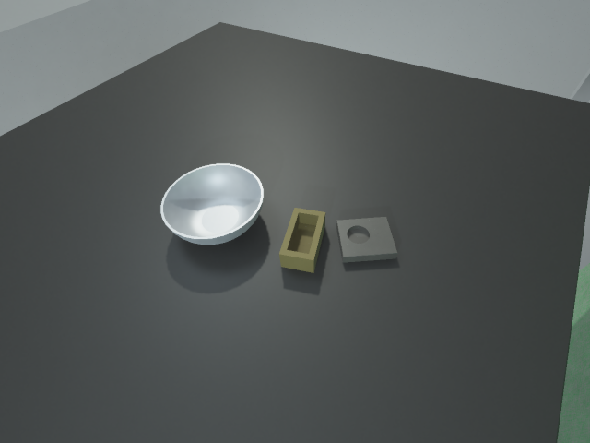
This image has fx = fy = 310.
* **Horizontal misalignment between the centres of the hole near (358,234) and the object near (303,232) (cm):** 7.1
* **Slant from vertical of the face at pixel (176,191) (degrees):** 16
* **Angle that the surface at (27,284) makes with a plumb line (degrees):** 90
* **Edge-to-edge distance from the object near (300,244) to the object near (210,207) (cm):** 4.1
